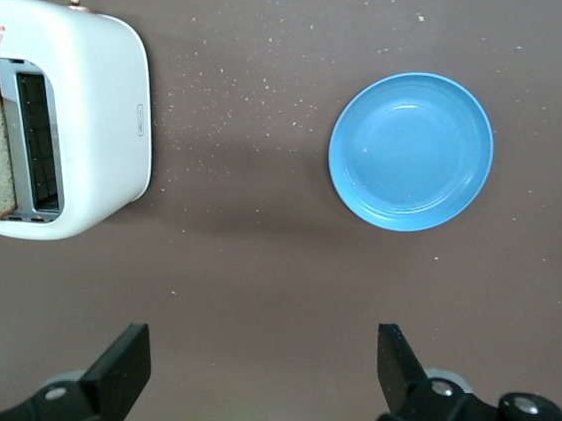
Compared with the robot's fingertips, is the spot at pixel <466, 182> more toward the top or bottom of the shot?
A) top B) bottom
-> A) top
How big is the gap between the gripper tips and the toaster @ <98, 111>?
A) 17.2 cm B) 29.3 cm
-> B) 29.3 cm
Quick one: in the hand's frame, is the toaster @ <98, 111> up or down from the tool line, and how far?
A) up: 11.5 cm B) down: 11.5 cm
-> A) up: 11.5 cm
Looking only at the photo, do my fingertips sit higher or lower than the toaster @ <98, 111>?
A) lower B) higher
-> A) lower
